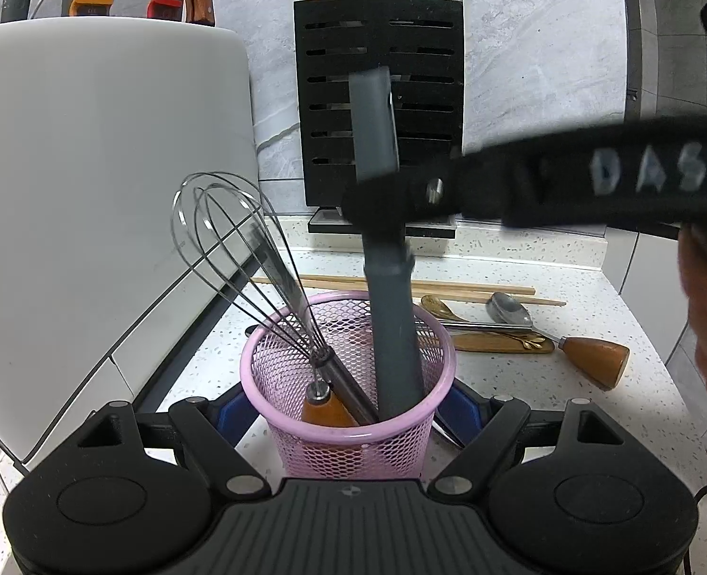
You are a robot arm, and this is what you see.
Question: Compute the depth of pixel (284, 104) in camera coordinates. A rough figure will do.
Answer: Approximately 367mm.

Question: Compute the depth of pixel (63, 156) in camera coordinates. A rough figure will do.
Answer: Approximately 134mm.

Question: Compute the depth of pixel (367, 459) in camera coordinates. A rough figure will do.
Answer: Approximately 108mm.

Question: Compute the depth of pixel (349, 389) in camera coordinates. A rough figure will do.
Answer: Approximately 140mm.

